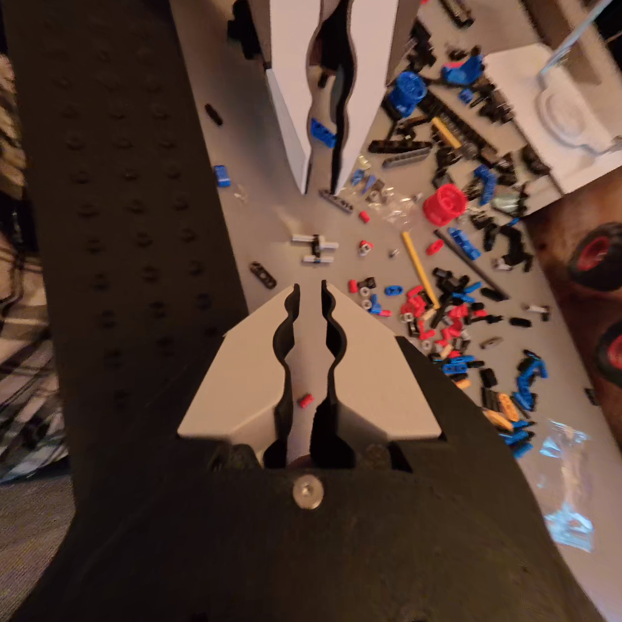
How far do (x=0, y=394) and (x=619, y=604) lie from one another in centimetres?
48.0

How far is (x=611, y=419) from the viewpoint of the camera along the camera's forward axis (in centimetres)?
24.4

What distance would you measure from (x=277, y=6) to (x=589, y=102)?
20.52 inches

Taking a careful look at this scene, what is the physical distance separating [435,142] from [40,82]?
1.030 ft

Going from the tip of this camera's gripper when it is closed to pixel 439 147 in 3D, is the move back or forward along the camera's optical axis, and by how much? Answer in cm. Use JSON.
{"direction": "forward", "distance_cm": 11.8}

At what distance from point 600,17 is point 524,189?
227.3 cm

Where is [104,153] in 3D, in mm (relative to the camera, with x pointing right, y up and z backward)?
(-123, 94, -155)

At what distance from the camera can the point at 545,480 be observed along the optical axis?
213 millimetres

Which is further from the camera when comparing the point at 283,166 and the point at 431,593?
the point at 283,166

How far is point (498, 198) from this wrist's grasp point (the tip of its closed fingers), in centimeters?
25.4

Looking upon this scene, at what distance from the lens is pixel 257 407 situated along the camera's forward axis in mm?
69

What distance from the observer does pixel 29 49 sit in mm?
155

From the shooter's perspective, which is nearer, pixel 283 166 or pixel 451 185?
pixel 283 166

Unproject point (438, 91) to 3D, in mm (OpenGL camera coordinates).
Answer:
(141, 244, -290)

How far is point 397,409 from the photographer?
0.07m

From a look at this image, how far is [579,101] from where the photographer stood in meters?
0.36

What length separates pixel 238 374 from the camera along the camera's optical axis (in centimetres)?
7.9

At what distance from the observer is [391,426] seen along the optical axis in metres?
0.07

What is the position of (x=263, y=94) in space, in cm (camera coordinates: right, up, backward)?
(-4.1, 18.4, -22.1)

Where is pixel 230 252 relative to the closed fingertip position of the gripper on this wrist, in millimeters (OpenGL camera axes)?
(-53, 24, -20)

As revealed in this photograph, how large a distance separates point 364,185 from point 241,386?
21.6cm

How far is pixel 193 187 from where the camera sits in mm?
168

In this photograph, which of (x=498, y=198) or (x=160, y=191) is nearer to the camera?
(x=160, y=191)

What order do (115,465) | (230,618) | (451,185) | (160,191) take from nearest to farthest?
(230,618)
(115,465)
(160,191)
(451,185)

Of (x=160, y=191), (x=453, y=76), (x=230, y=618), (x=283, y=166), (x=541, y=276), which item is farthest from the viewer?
(x=453, y=76)

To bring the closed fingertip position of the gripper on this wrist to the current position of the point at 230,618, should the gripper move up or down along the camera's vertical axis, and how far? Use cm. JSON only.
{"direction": "down", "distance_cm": 5.8}

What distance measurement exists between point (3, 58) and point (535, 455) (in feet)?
1.68
